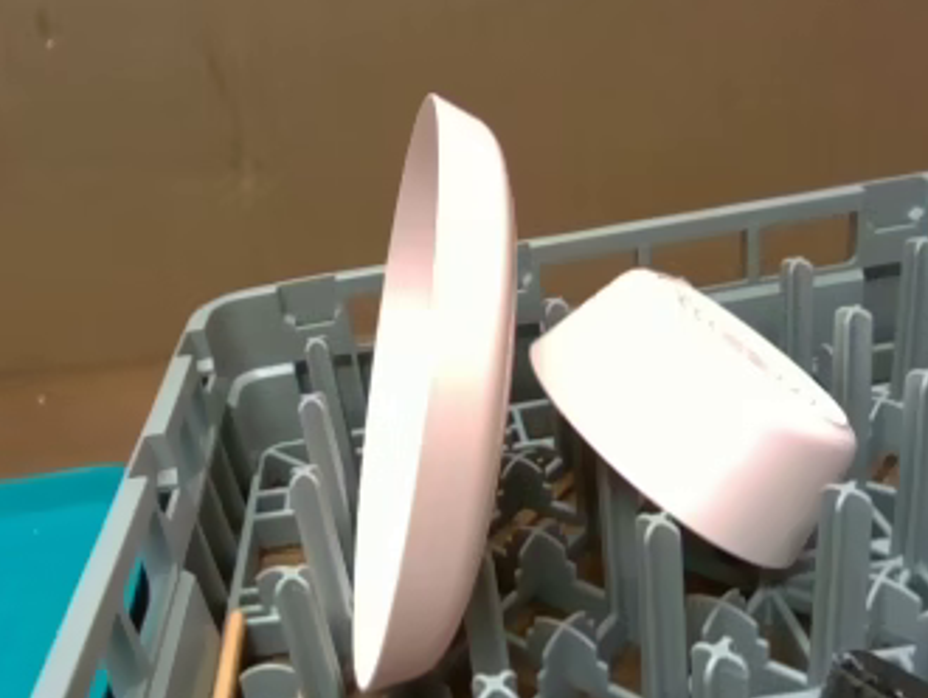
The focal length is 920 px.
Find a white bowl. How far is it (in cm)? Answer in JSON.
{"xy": [434, 420], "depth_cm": 20.3}
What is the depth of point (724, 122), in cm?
56.1
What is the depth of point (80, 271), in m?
0.637
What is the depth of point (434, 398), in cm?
20.3
